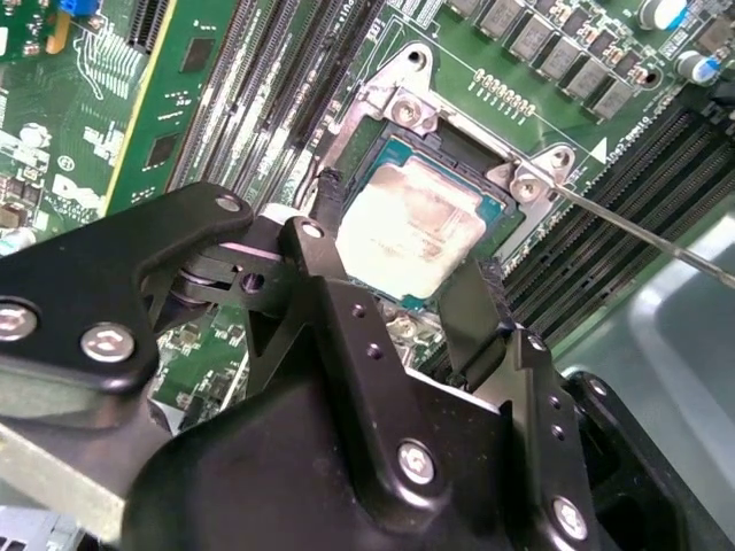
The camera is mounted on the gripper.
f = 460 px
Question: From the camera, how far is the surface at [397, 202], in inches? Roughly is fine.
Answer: Somewhere near 6in.

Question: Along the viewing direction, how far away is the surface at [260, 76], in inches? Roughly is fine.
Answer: About 5in from the camera.

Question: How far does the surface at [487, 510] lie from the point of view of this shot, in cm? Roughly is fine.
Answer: Close to 7cm.

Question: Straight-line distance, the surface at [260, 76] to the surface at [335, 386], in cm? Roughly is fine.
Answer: About 10cm.

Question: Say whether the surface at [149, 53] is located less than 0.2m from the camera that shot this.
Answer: yes

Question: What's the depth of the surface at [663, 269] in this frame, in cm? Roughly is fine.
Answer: Somewhere near 17cm.

